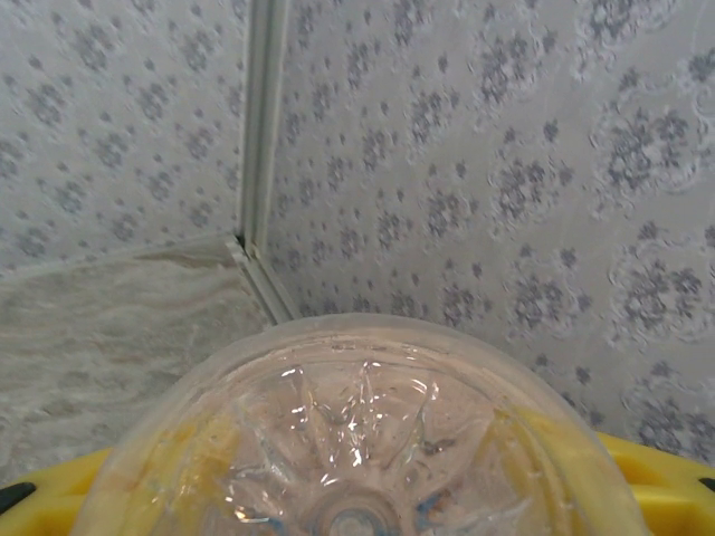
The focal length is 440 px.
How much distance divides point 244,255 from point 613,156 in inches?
23.11

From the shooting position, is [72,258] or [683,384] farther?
[72,258]

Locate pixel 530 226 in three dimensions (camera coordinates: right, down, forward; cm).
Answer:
(12.7, -3.1, 32.2)

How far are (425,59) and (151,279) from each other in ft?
1.61

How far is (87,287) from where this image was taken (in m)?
0.60

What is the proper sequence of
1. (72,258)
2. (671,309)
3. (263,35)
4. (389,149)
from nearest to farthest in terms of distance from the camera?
(671,309)
(389,149)
(263,35)
(72,258)

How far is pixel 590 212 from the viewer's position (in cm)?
28.2

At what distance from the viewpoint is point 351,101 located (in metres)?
0.47

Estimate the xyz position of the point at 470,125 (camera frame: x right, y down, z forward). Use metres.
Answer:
(0.089, -0.114, 0.347)

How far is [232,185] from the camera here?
2.346ft

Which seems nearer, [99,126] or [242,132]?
[99,126]

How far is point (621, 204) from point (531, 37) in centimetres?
12.7

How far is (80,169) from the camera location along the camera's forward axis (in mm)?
569

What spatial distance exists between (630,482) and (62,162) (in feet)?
2.18

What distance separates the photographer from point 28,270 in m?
0.61

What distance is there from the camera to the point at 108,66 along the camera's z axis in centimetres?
51.0

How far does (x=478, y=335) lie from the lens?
0.39m
